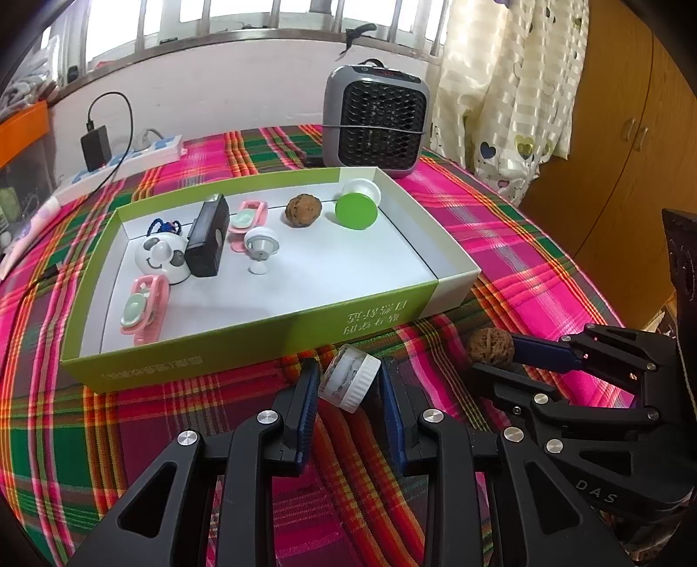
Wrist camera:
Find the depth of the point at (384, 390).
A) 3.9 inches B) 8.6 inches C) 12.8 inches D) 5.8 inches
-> A) 3.9 inches
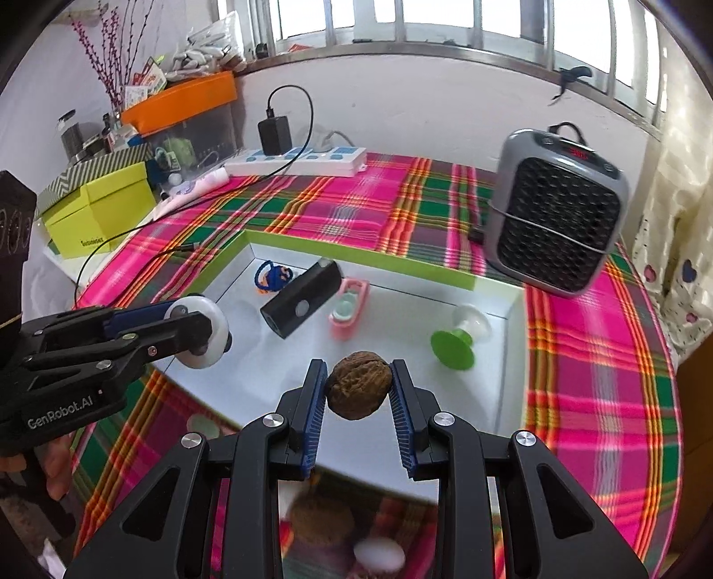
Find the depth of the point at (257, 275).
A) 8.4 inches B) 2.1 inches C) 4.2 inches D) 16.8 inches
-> A) 8.4 inches
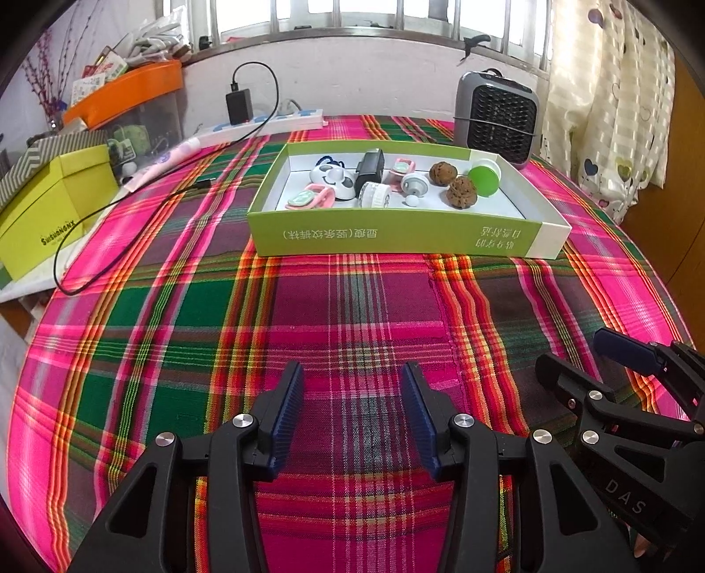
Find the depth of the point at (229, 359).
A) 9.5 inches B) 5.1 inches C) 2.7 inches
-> B) 5.1 inches
